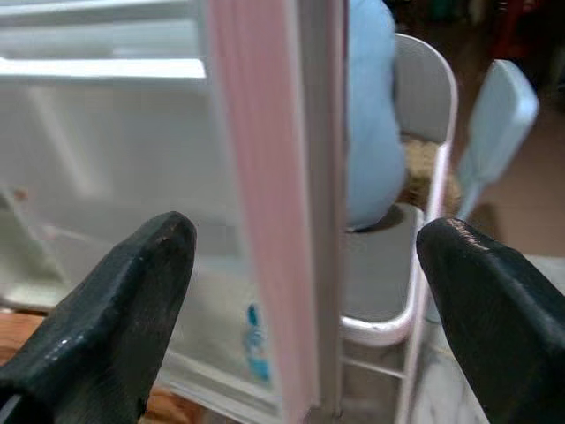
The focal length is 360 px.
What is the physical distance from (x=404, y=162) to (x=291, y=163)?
1.522 feet

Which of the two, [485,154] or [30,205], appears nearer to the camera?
[30,205]

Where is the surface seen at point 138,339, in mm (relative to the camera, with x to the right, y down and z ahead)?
(-27, 24, 67)

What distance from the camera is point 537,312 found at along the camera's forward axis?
6.0cm

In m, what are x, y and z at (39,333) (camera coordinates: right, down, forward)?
(-0.039, 0.020, 0.058)

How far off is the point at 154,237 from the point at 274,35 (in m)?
0.189

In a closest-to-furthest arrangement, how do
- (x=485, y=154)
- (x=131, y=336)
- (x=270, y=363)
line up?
(x=131, y=336) < (x=270, y=363) < (x=485, y=154)

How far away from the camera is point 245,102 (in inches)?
9.43

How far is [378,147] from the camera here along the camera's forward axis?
2.238 ft

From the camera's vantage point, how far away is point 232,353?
0.553 metres

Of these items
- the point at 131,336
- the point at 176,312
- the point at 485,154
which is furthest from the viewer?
the point at 485,154

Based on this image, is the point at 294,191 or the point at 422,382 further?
the point at 422,382

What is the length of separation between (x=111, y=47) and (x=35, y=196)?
305mm

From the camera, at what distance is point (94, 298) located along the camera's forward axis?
0.062 metres

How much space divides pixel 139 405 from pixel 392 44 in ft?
2.257

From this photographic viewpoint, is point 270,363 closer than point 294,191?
No

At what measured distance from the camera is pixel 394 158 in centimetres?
68.5

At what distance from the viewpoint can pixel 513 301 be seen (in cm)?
6.4

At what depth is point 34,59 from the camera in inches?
12.09

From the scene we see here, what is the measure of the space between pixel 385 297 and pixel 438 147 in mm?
314

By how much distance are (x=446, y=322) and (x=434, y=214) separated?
68.2 centimetres

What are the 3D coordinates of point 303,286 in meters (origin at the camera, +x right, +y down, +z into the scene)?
(0.022, 0.082, 0.375)

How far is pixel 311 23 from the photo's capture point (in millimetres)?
238
